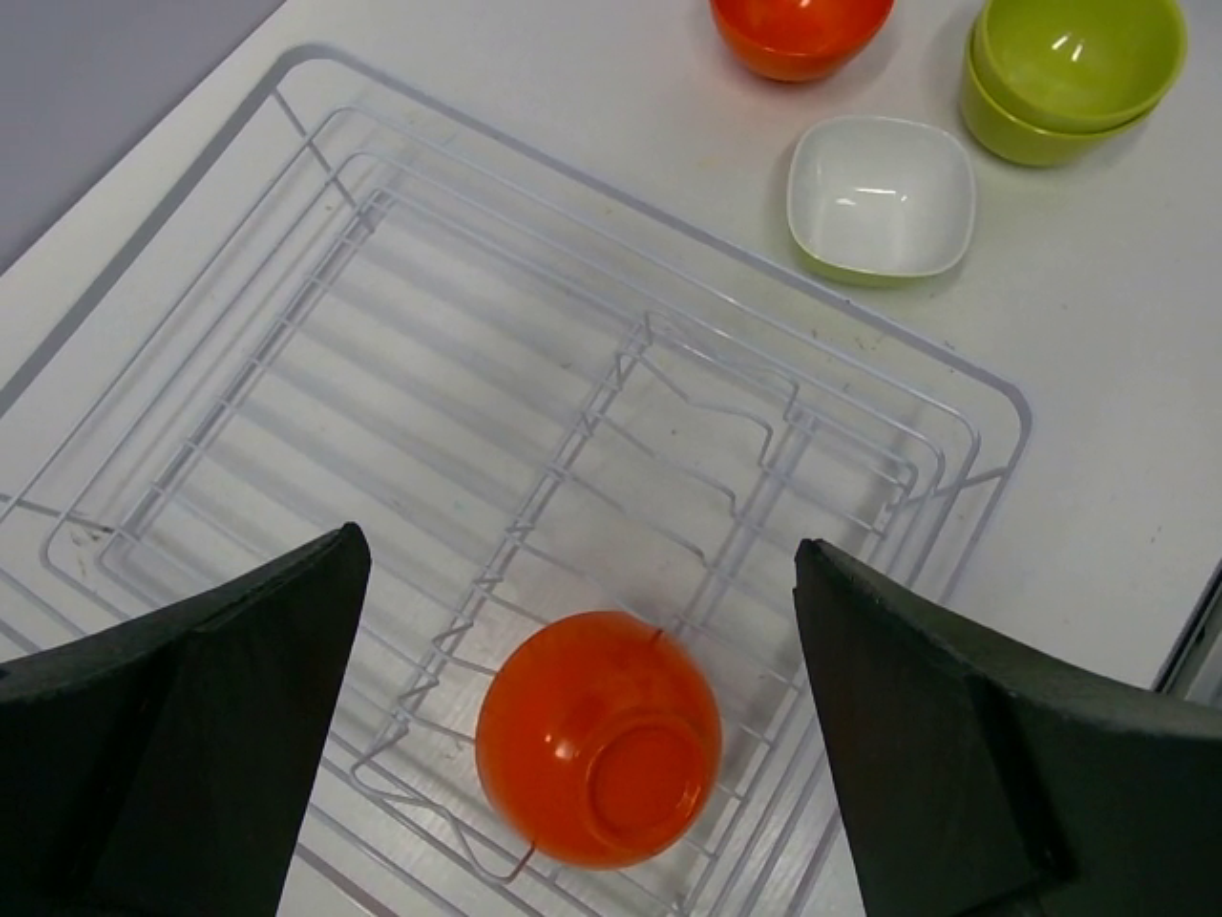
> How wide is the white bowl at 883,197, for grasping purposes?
around 4.2in
